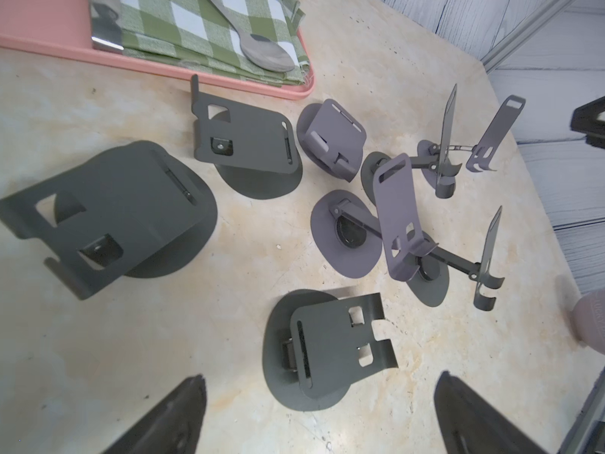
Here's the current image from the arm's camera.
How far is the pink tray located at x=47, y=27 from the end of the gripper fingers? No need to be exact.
The gap is 26 cm.
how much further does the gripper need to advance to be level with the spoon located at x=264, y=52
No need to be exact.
22 cm forward.
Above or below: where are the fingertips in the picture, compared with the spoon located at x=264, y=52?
In the picture, the fingertips are below the spoon located at x=264, y=52.
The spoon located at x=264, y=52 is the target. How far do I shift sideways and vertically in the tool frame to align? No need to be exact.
The gripper should go 5 cm left and 13 cm up.
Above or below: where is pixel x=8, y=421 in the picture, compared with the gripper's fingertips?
In the picture, pixel x=8, y=421 is below the gripper's fingertips.
